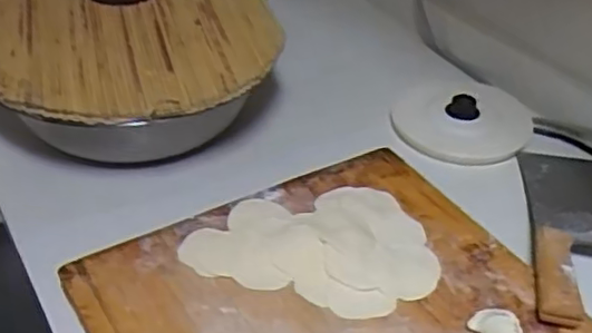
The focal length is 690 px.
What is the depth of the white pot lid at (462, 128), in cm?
78.0
